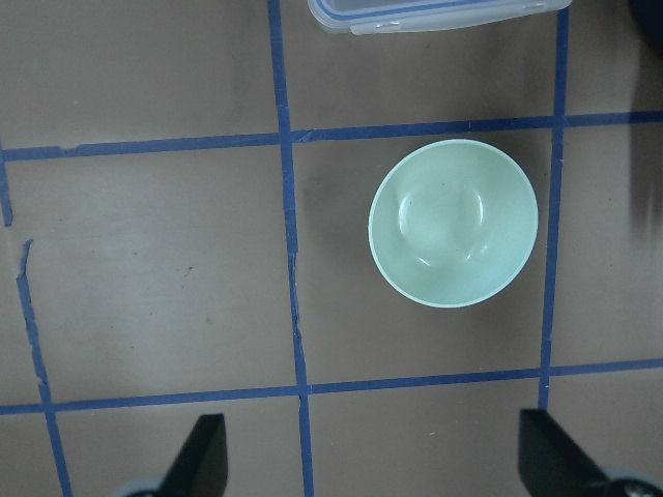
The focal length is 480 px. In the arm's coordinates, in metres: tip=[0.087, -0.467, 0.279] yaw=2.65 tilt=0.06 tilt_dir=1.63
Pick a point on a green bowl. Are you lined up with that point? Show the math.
Green bowl: pixel (454, 216)
Spot straight below the gripper: (336, 260)
Gap right in the image ≈ 0.106 m
Gap up in the image ≈ 0.039 m
Image right, in the arm's axes = (cos(yaw), sin(yaw)) = (cos(2.65), sin(2.65)) = (-0.882, 0.472)
Image up, in the arm's axes = (-sin(yaw), cos(yaw)) = (-0.472, -0.882)
Move = gap right · image right + gap up · image up = 0.106 · (-0.882, 0.472) + 0.039 · (-0.472, -0.882) = (-0.112, 0.016) m
Target = tip + move = (0.087, -0.467) + (-0.112, 0.016) = (-0.025, -0.451) m
Length of the move = √((-0.112)² + 0.016²) = 0.113 m
Lined up (within 0.02 m)? 0.113 ≥ 0.02, so no
